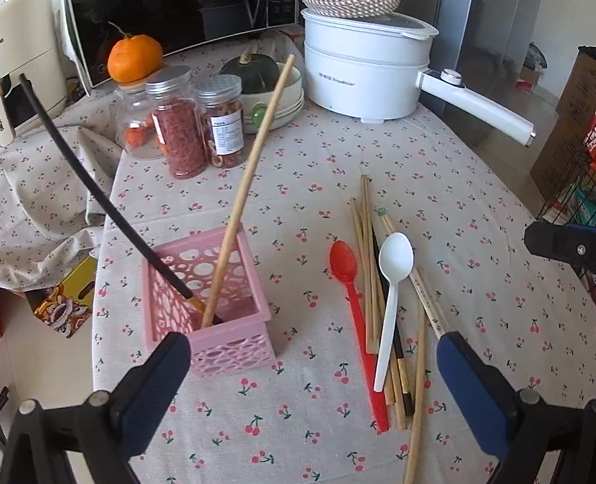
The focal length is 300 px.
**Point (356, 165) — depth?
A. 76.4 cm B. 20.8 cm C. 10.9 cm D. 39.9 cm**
D

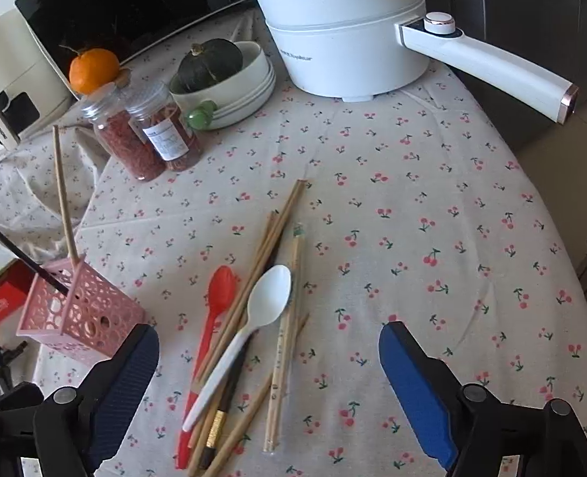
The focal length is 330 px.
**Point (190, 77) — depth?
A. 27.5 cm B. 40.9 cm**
B

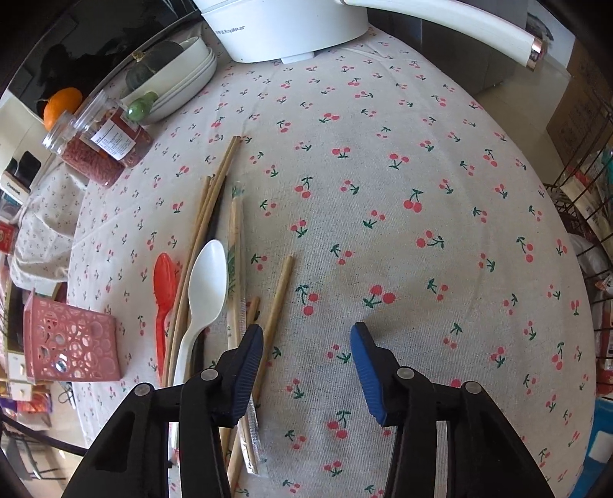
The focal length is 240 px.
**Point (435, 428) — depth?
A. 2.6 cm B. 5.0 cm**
B

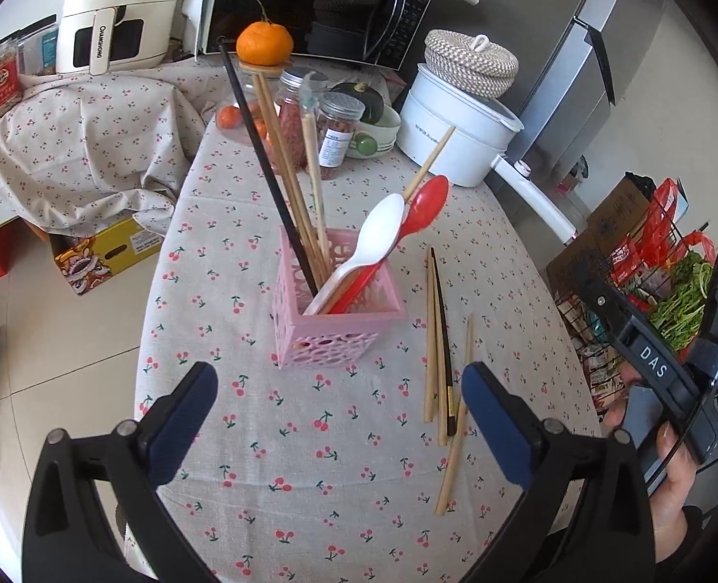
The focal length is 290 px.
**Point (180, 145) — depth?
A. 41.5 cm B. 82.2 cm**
A

